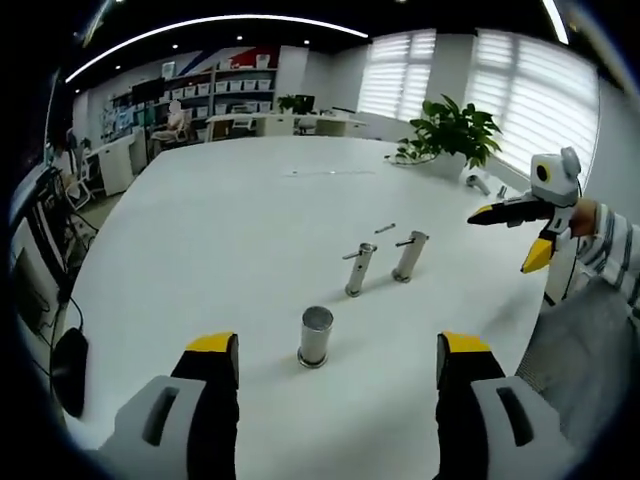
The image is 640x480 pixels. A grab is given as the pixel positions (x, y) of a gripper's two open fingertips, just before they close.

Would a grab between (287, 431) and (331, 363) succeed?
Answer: No

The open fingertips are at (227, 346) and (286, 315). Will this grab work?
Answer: No

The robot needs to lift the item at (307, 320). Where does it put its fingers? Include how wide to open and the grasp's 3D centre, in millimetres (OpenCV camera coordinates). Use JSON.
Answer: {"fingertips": [[287, 335], [342, 344]], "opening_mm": 41, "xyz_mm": [-14, 71, 144]}

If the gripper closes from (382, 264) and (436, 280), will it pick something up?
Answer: No

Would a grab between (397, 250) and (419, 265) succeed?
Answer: Yes

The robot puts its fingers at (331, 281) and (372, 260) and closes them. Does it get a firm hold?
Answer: Yes

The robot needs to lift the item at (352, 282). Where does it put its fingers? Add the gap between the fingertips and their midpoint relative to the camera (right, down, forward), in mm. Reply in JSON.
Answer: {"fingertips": [[351, 260], [365, 282]], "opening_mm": 33, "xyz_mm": [24, 27, 213]}

